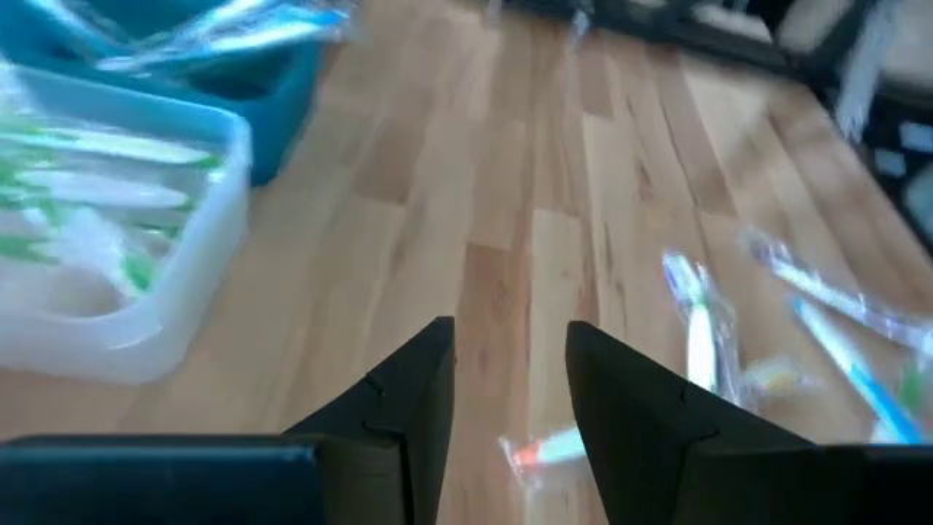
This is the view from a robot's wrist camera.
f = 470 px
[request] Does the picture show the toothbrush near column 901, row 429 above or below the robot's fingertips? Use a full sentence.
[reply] The toothbrush near column 901, row 429 appears below the robot's fingertips in the picture.
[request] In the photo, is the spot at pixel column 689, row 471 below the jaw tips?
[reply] Yep.
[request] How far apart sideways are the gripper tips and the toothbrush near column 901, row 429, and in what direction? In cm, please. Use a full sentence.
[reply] To be in line with the toothbrush near column 901, row 429, the fingertips should slide 24.0 centimeters right.
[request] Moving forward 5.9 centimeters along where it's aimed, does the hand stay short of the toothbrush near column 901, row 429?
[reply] yep
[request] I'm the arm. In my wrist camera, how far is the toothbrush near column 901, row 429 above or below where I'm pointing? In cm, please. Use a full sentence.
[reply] To bring the jaws onto the toothbrush near column 901, row 429 vertically in the wrist view, the gripper should travel 12.6 centimeters down.
